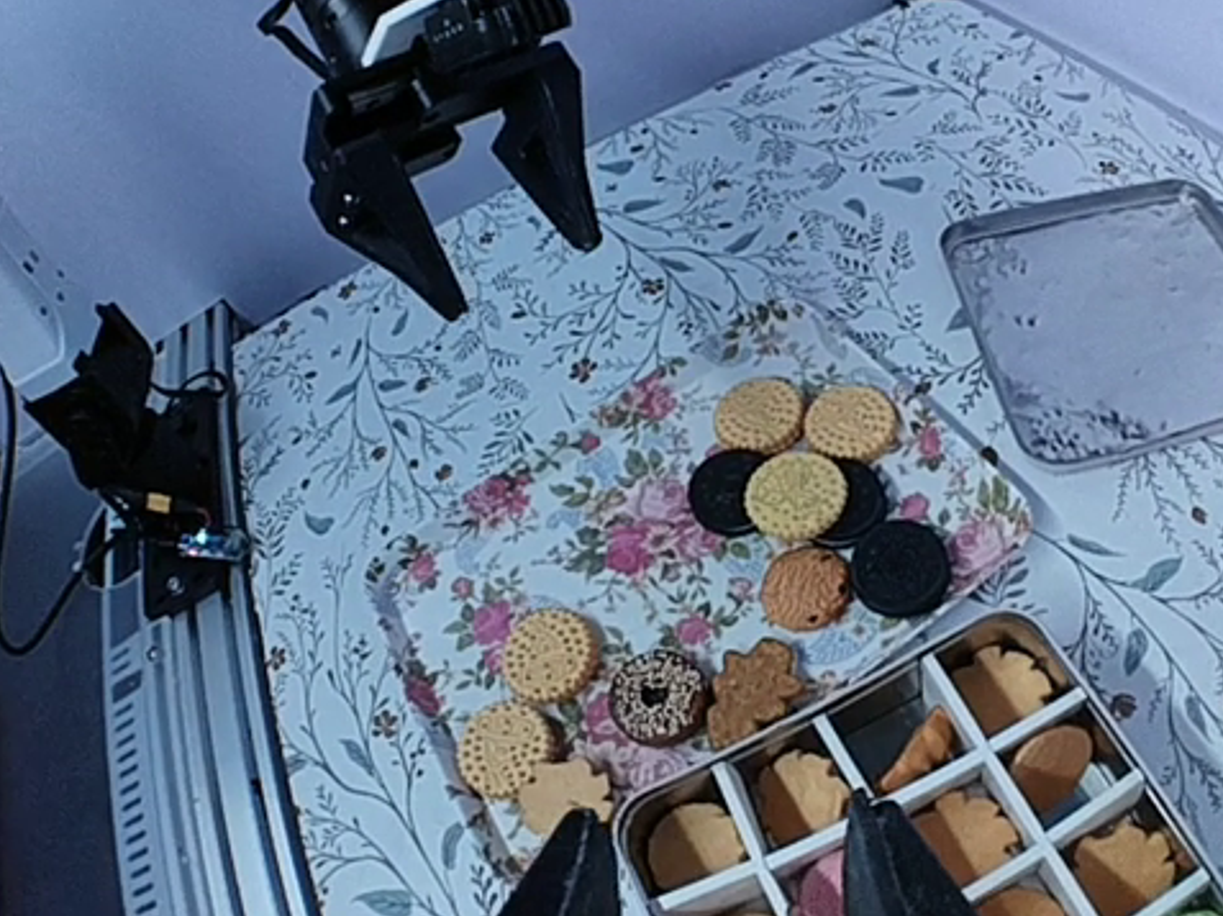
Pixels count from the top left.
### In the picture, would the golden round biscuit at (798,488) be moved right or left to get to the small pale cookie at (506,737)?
left

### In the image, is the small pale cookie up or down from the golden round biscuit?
down

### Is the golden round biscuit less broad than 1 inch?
nope

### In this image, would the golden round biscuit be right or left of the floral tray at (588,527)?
right

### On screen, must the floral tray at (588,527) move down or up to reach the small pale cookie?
down

